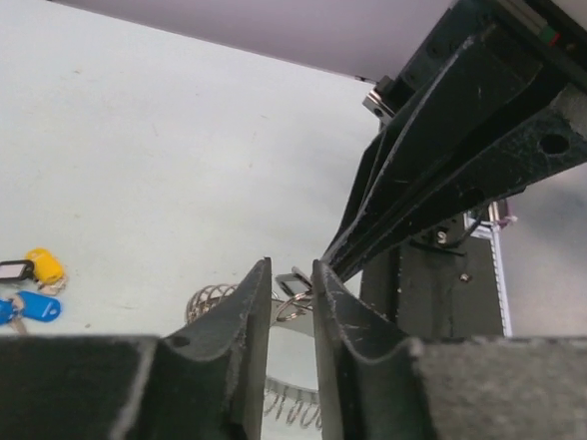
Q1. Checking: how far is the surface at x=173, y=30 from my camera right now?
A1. 0.760 m

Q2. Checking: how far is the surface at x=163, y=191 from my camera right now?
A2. 0.468 m

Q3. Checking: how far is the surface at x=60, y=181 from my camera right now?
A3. 0.455 m

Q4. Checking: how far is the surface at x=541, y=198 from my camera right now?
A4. 0.559 m

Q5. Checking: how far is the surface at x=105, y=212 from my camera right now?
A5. 0.438 m

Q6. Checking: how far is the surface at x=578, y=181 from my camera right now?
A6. 0.597 m

